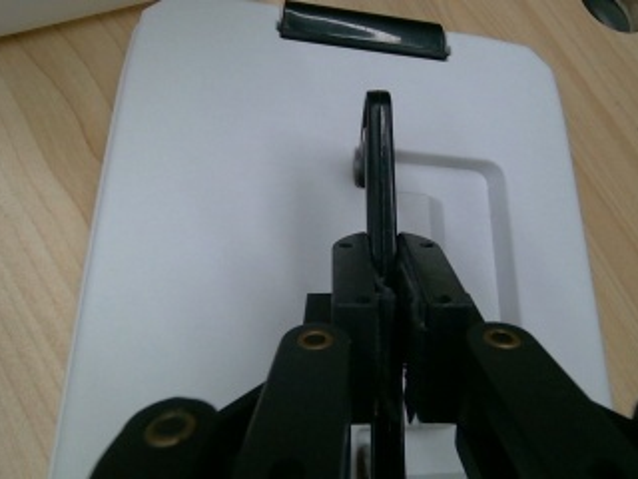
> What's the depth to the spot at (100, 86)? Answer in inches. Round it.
7
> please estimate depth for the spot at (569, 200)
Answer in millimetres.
168
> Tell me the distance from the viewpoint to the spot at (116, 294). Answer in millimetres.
140
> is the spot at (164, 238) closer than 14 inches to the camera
yes
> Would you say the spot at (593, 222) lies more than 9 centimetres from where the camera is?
yes
